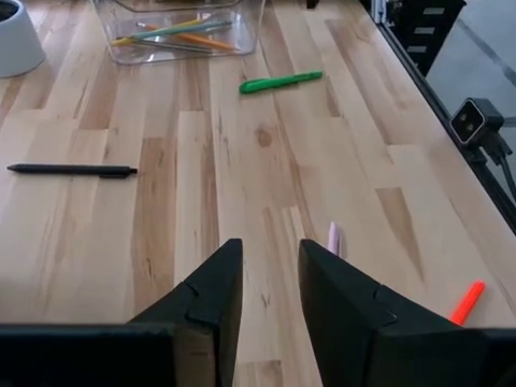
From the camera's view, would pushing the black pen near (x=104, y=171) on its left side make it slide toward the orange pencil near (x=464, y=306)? Yes.
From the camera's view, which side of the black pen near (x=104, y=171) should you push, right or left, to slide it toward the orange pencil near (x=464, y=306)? Left.
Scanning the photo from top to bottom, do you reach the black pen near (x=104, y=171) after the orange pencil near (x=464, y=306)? No.
